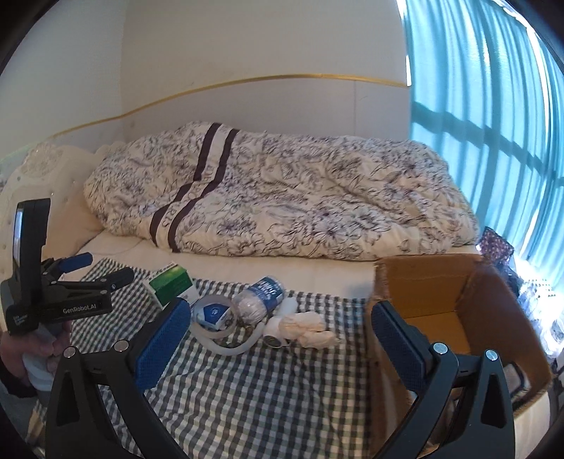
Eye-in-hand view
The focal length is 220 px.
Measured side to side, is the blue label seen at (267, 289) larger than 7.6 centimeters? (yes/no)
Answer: No.
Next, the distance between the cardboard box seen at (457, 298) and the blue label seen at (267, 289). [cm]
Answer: 36.6 centimeters or so.
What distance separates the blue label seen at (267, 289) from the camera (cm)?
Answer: The blue label seen at (267, 289) sits about 37.7 centimeters away.
